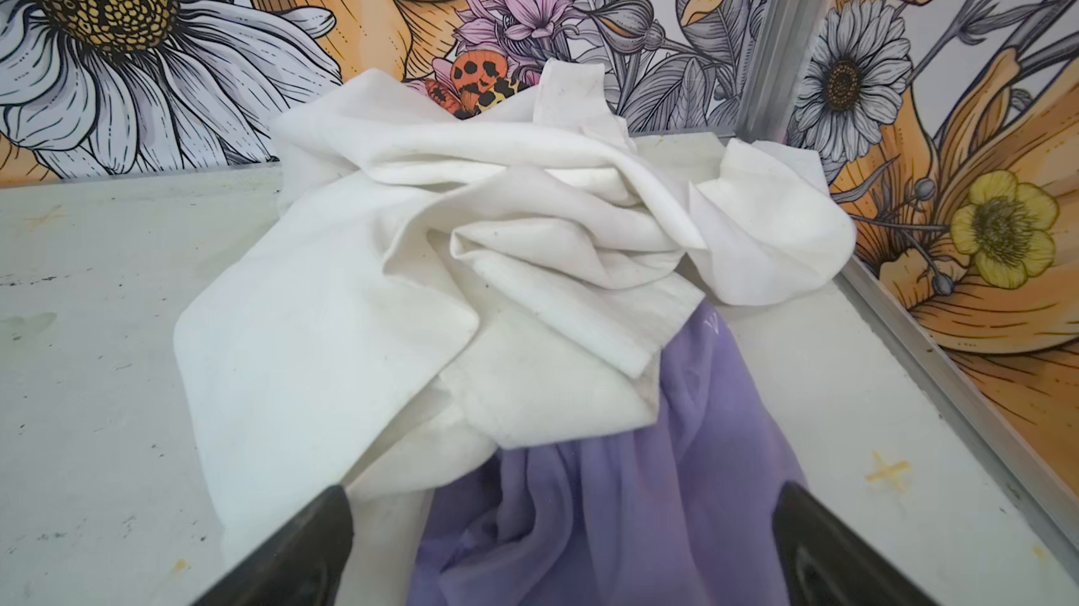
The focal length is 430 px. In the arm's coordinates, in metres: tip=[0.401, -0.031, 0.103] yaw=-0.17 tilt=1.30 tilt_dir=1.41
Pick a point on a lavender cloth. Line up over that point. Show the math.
Lavender cloth: at (621, 526)
Going straight down, the gripper lands at: (560, 585)
Offset right in the image ≈ 0.019 m
Offset up in the image ≈ 0.009 m
Image right, in the arm's axes = (cos(yaw), sin(yaw)) = (cos(-0.17), sin(-0.17)) = (0.986, -0.169)
Image up, in the arm's axes = (-sin(yaw), cos(yaw)) = (0.169, 0.986)
Move = offset right * image right + offset up * image up = 0.019 * (0.986, -0.169) + 0.009 * (0.169, 0.986) = (0.020, 0.006) m
Target = tip + move = (0.401, -0.031) + (0.020, 0.006) = (0.421, -0.025) m
Length of the move = sqrt(0.020^2 + 0.006^2) = 0.021 m
Already lined up (within 0.02 m)? 0.021 >= 0.02, so no
